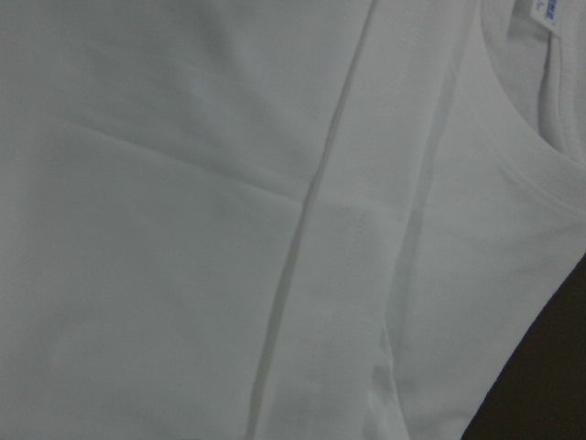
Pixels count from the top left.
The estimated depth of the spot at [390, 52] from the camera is 8.1 inches.
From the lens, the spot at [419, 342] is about 7.9 inches away.
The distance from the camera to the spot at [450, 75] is 8.2 inches.
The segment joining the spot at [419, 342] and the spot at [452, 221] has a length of 2.4 inches.
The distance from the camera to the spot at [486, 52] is 8.4 inches.
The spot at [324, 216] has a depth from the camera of 7.7 inches.
